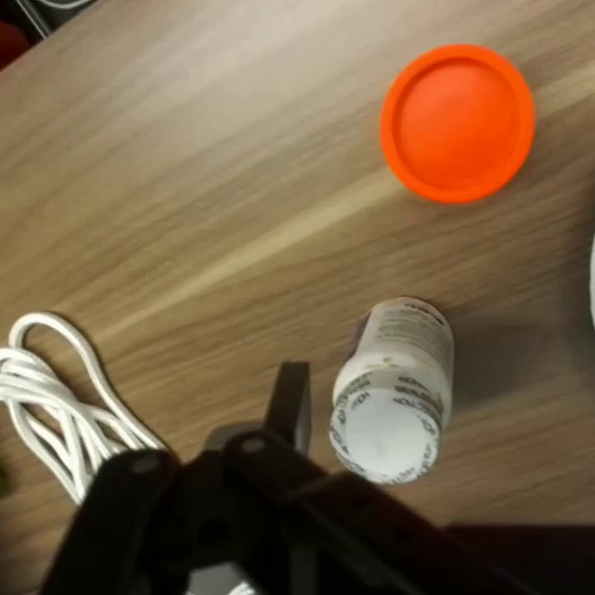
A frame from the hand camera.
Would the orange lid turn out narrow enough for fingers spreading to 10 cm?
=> yes
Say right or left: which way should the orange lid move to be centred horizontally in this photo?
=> left
